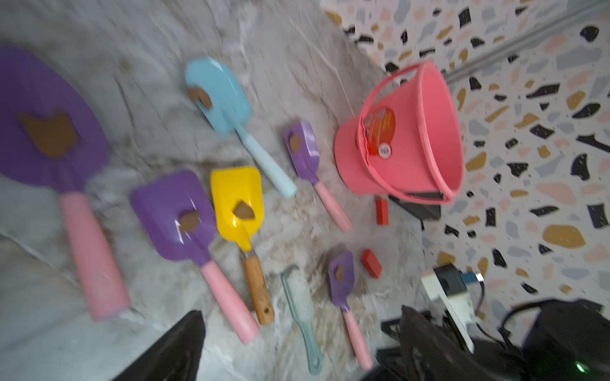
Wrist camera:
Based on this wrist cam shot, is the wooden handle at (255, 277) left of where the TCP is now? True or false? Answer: true
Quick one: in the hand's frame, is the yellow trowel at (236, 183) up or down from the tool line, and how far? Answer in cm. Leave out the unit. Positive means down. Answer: 2.0
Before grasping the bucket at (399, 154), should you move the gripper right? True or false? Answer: true
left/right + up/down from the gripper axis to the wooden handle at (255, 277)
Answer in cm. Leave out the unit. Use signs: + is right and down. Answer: [-5.8, 11.7]
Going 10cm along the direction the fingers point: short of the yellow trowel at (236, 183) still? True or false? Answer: true
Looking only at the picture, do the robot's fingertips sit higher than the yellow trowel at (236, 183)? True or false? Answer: false
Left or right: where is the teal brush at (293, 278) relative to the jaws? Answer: left
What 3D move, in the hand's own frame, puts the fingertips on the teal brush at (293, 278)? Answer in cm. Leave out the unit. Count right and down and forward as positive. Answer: [-1.2, 16.4, 18.0]
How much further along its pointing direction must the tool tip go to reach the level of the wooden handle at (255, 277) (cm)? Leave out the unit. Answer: 13.7
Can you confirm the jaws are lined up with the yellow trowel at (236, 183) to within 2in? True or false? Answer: false
